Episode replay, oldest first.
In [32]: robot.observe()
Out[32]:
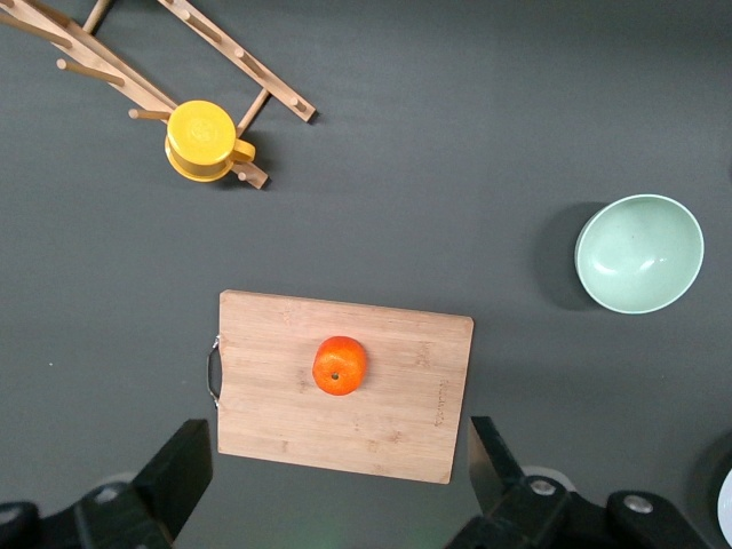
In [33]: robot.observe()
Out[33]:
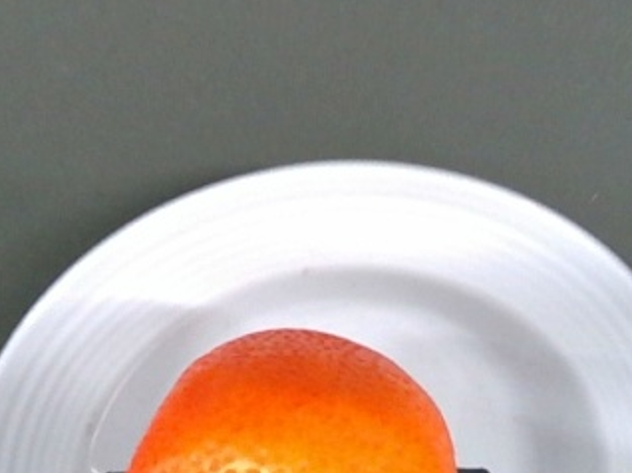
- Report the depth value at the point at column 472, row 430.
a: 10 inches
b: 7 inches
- a
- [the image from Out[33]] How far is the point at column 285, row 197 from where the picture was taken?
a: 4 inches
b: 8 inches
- b
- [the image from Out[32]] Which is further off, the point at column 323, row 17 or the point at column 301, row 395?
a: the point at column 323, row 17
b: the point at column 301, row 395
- b
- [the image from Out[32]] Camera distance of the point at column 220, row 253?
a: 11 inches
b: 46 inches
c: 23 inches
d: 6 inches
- c
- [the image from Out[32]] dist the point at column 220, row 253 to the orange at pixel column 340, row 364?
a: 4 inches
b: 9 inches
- b
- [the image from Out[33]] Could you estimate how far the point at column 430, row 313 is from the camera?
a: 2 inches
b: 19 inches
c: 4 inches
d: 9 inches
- d
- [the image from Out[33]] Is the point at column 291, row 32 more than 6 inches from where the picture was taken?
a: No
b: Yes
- b
